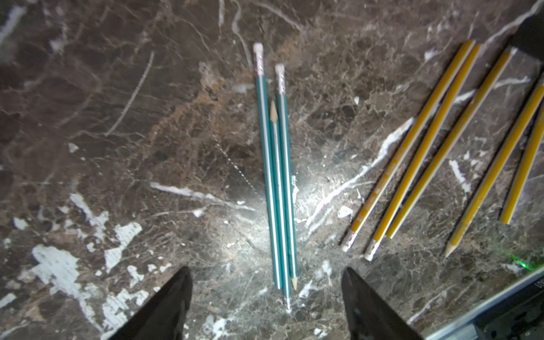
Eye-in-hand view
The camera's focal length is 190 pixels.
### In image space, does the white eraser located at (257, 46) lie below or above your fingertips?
above

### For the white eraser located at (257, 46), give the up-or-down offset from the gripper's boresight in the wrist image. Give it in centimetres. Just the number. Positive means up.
10.0

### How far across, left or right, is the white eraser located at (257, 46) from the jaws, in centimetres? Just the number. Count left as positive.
0.6

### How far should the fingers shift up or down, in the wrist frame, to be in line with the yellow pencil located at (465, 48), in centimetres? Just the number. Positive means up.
10.0

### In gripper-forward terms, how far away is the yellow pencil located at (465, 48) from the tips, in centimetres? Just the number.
11.4

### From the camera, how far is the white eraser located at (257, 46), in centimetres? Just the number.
13.4

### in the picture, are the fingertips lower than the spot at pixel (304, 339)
no

